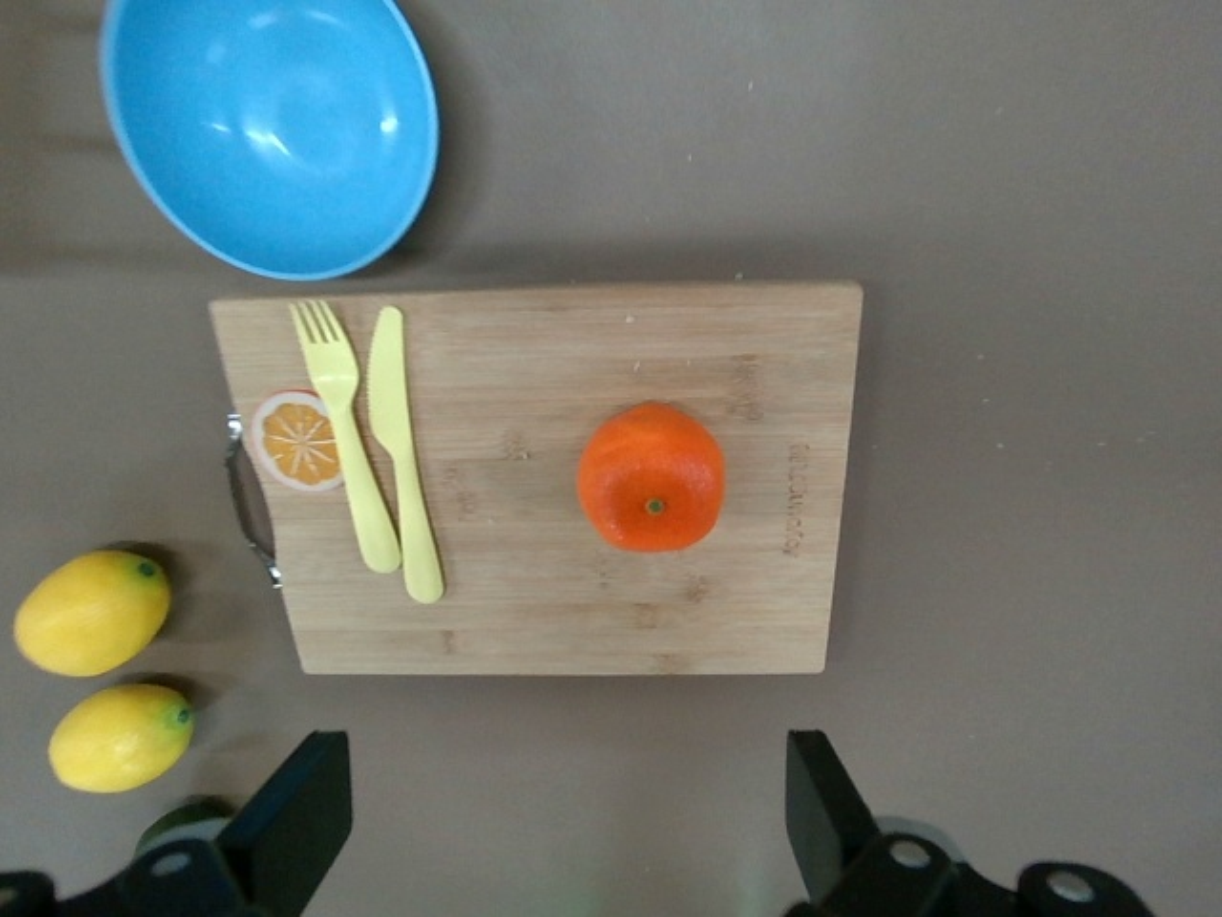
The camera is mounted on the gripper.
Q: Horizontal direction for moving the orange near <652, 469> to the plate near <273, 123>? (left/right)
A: Left.
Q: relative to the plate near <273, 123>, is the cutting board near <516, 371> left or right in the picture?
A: Right.
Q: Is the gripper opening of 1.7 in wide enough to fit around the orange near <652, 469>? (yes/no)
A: No.
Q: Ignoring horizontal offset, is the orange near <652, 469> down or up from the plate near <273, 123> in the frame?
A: Down.
